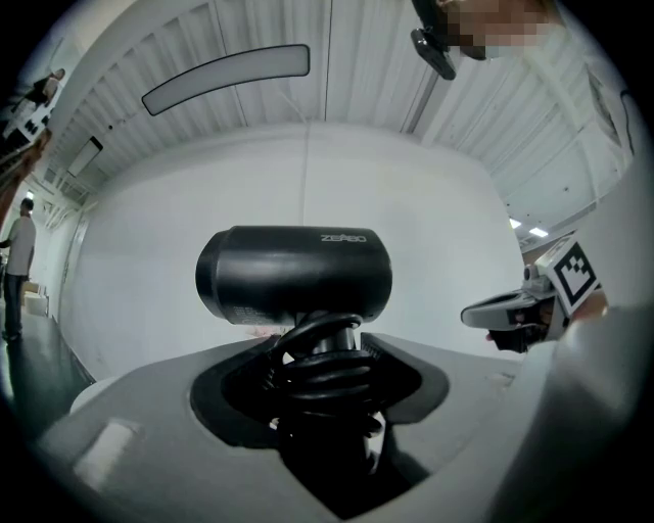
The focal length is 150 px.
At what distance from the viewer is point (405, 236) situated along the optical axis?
778mm

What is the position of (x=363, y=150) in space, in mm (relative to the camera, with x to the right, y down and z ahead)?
(269, -816, 992)

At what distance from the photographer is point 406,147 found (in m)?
1.054

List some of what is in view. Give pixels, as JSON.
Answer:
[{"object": "cord", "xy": [325, 360]}]

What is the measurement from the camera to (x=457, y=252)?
766 mm

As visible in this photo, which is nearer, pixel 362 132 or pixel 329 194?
pixel 329 194

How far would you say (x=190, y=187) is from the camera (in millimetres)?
851

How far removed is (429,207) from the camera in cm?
85.7

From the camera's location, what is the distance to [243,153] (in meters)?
0.957

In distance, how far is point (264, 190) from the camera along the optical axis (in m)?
0.838

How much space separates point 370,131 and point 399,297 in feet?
4.538

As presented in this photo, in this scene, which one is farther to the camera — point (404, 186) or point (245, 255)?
point (404, 186)

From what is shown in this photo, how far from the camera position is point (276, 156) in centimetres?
94.0

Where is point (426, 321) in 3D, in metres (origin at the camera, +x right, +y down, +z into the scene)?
(0.482, 0.298, 0.643)

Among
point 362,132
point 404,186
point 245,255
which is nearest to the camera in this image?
point 245,255

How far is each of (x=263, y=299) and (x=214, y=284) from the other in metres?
0.036

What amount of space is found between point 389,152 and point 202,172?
1455 mm

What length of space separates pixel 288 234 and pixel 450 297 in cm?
91.9
